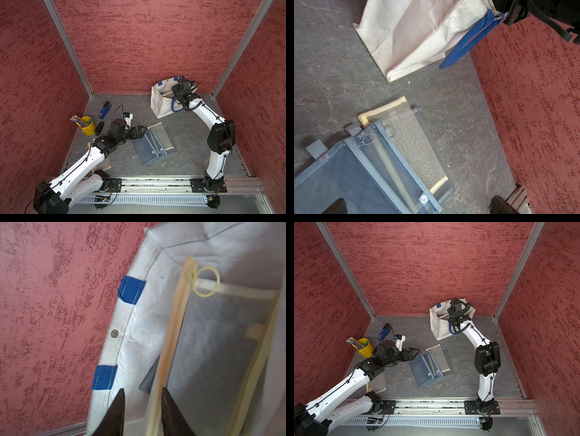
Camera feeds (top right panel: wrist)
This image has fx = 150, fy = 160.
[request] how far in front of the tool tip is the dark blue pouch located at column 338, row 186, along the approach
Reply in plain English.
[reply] The forward distance from the fingertips along the tool axis to the dark blue pouch located at column 338, row 186 is 10.7cm.
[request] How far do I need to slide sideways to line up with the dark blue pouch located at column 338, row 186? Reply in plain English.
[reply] Laterally, the dark blue pouch located at column 338, row 186 lies away from the gripper tips by 13.3cm left.
